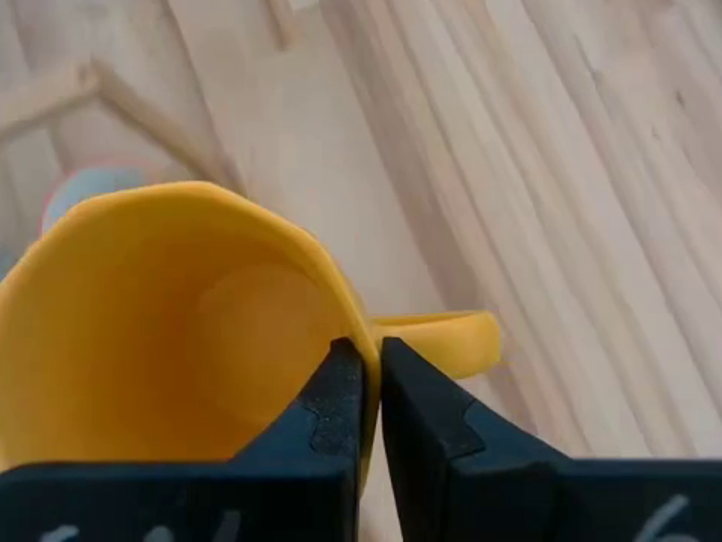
I'm wondering how far point (154,292) is from point (59,193). Roughly is fine. Use a full sentence. The actual distance between point (59,193) and point (154,292) is close to 8in.
I'm wondering how far point (75,26) is from point (269,136). Roughly is fine. Use a full sentence. The actual distance between point (269,136) and point (75,26) is close to 8in.
I'm wondering how far point (325,417) is from point (98,185). Roughly is fine. Use a full sentence. The actual distance between point (98,185) and point (325,417) is close to 11in.
Estimate how far from the lens point (154,292) is. Roughly is fine. Use a full sentence. Relative to the camera, point (154,292) sits at a depth of 5in.
i need the depth for point (325,417)
Roughly is fine. Use a full sentence. By my estimate, point (325,417) is 3in from the camera.
